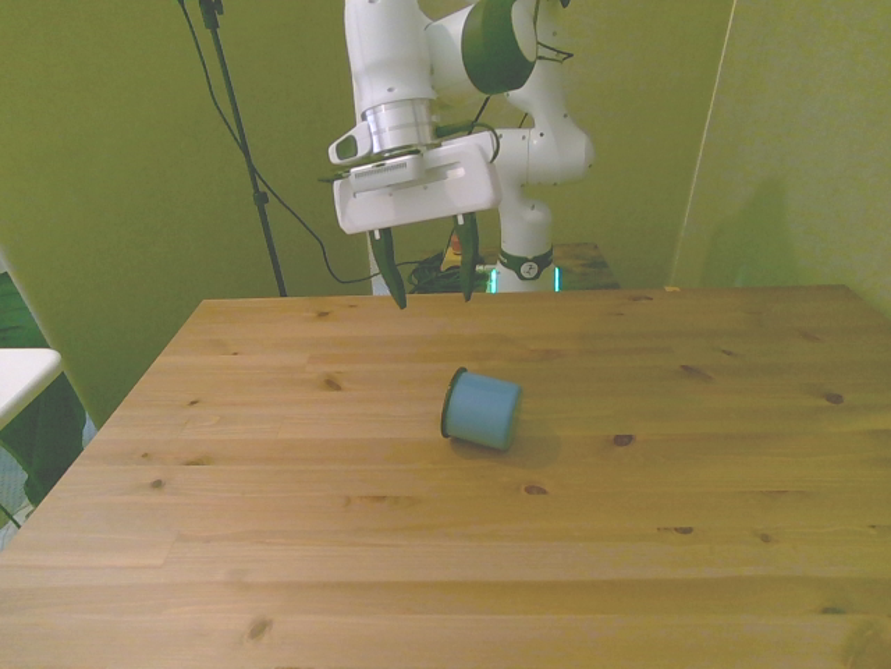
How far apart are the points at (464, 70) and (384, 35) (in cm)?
9.5
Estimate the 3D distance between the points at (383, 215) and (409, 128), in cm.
10.4
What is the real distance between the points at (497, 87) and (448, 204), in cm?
14.2
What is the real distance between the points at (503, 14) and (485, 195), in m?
0.186
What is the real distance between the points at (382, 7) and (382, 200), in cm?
19.2
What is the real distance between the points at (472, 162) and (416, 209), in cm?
8.4
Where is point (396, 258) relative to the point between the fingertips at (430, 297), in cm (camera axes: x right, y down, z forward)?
-4.3, -4.9, 0.9
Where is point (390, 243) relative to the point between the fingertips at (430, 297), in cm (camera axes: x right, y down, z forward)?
-4.9, -6.6, -0.2
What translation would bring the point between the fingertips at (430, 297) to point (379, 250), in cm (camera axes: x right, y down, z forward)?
-6.2, -5.7, -0.3
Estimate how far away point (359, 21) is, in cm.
55.6
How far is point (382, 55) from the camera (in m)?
0.558
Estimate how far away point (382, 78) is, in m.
0.567
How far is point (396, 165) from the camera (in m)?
0.597
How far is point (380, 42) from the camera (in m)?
0.555
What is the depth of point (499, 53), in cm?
57.5
